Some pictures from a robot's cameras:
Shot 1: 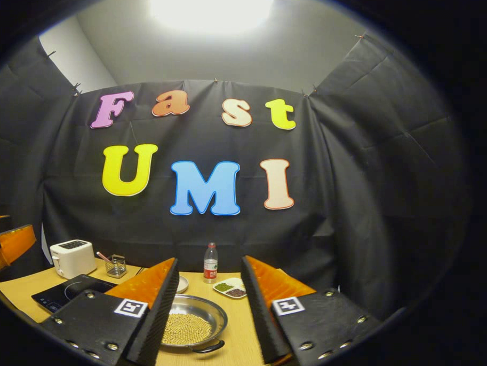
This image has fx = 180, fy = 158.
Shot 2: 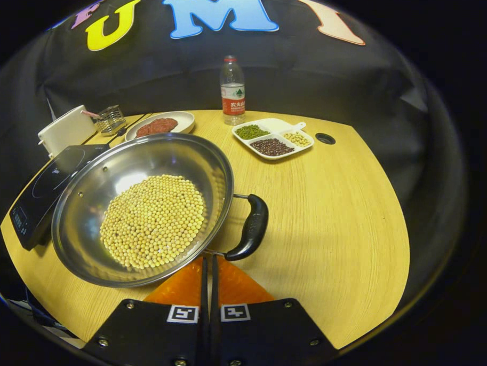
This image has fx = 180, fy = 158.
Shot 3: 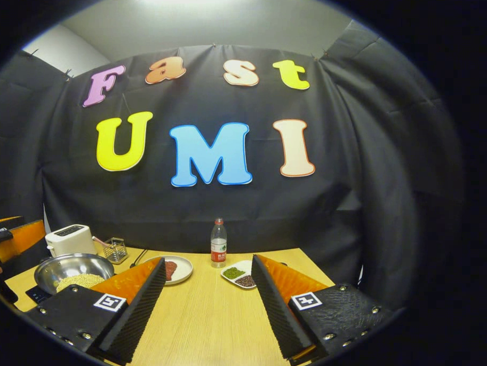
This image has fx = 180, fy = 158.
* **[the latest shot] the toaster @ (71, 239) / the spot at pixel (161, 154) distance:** 56 centimetres
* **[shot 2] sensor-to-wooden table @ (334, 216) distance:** 23 centimetres
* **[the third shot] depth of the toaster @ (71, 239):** 34 centimetres
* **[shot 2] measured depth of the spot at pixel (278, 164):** 32 centimetres
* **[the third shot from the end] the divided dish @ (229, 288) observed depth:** 57 centimetres
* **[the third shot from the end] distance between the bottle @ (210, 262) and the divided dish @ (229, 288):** 15 centimetres
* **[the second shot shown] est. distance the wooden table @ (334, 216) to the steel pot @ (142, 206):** 29 centimetres
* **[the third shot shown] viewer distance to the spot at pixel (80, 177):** 58 centimetres
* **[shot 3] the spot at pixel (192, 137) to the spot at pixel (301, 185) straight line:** 53 centimetres
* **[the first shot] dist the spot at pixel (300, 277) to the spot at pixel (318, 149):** 84 centimetres
